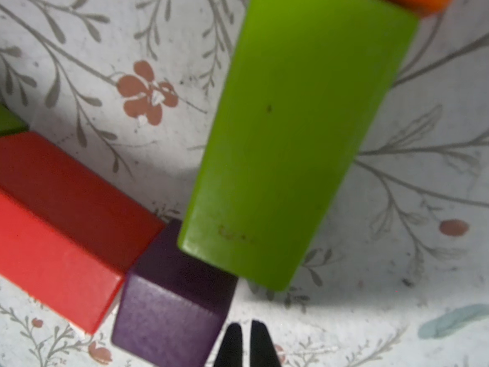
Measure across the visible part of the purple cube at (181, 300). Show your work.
True size ≈ 2.9 cm
Edges: (127, 273), (224, 321)
Apparent size = √((224 − 127)² + (321 − 273)²) = 108 px
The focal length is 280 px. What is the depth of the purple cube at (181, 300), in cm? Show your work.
Distance from the camera = focal length × true size ÷ apparent size = 280 × 2.9 ÷ 108 = 7.5 cm
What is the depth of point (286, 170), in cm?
5.9
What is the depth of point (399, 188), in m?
0.09
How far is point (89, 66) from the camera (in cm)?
8.9
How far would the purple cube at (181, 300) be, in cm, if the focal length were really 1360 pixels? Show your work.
Distance from the camera = focal length × true size ÷ apparent size = 1360 × 2.9 ÷ 108 = 36.5 cm
